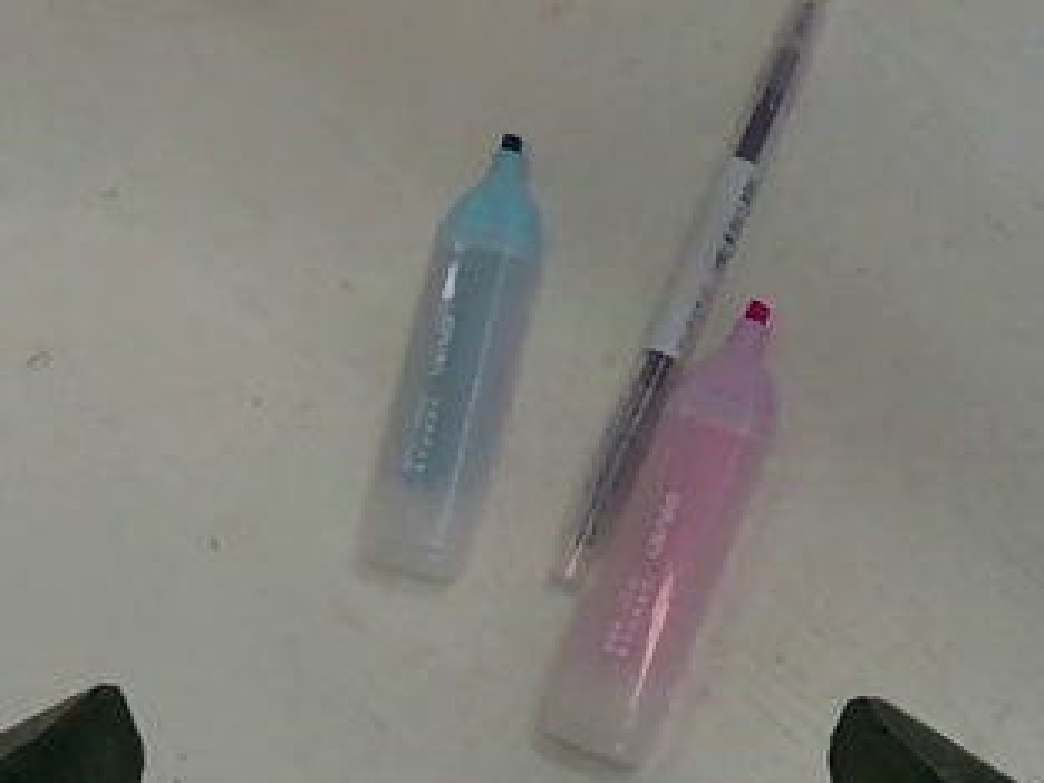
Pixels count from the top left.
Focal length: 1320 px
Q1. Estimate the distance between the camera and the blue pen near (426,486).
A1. 0.285 m

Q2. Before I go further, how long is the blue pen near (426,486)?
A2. 0.103 m

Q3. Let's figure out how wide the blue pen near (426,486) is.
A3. 0.023 m

